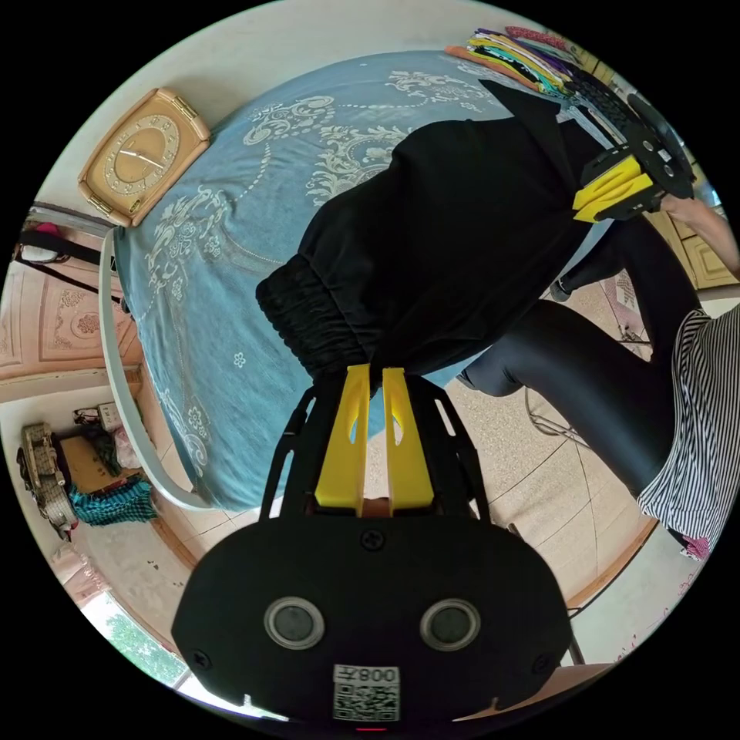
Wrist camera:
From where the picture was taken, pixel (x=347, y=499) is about 2.5 in away.
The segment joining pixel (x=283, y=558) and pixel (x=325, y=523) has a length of 0.6 in.
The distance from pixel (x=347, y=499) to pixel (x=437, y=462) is 1.3 in.
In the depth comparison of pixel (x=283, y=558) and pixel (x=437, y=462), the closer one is pixel (x=283, y=558).
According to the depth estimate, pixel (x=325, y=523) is 2.0 in from the camera.
